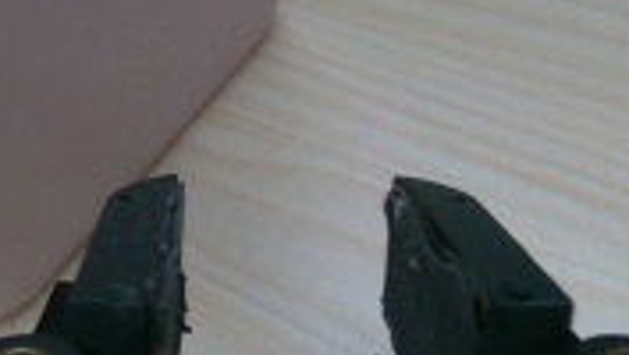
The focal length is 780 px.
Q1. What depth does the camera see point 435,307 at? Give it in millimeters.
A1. 88 millimeters.

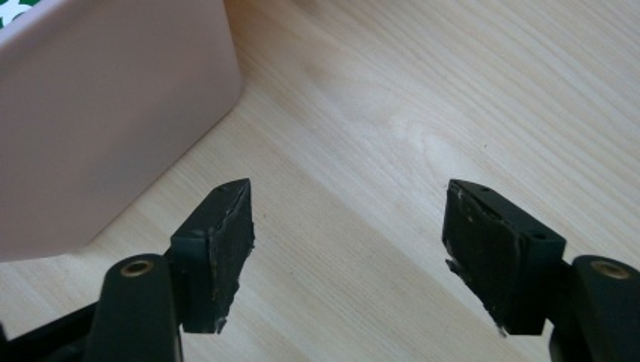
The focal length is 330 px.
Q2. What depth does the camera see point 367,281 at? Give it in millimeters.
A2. 193 millimeters.

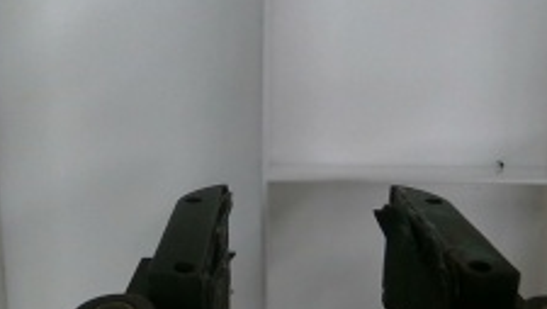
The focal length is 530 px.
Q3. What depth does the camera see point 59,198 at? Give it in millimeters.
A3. 145 millimeters.

